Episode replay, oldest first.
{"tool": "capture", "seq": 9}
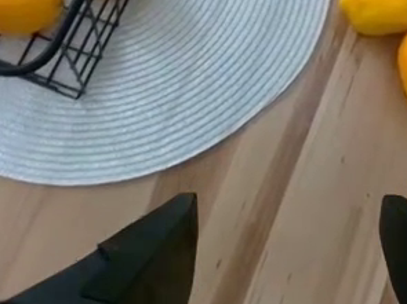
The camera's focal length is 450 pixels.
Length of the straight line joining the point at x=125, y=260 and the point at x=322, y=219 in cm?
Around 25.6 centimeters
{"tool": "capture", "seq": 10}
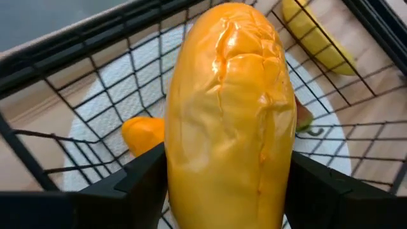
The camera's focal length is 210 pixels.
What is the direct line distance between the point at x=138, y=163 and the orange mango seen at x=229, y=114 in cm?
Around 3.9 centimeters
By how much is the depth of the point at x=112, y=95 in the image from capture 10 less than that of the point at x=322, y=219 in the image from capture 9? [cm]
7.7 centimeters
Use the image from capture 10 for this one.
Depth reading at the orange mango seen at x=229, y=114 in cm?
Around 6.8 centimeters
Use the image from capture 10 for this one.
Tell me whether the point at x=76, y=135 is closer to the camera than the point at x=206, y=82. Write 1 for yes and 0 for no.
0
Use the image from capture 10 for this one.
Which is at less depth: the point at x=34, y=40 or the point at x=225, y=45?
The point at x=225, y=45
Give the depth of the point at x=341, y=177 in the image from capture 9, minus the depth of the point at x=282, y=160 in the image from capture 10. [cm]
23.9 centimeters
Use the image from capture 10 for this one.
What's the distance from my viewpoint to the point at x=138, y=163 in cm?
Around 7.7 centimeters
